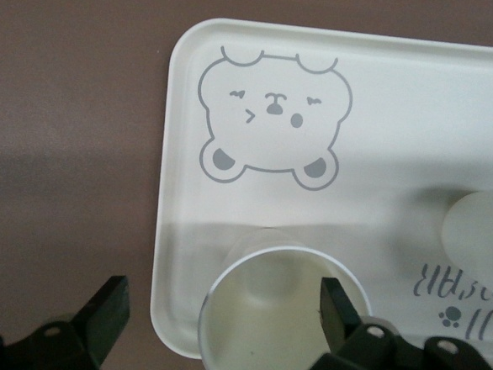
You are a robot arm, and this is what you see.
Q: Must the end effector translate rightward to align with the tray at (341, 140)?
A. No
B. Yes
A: B.
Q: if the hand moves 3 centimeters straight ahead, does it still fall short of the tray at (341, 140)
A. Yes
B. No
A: A.
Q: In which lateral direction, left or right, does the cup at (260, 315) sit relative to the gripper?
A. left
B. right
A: B.
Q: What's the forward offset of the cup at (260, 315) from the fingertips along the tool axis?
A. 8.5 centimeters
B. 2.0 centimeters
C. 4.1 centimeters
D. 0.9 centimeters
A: C.
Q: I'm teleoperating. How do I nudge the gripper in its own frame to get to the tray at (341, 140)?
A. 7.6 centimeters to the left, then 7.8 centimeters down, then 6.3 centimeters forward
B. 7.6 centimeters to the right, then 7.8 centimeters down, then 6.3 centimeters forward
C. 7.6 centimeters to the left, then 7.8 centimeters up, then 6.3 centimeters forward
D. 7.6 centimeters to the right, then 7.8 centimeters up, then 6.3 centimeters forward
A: D.
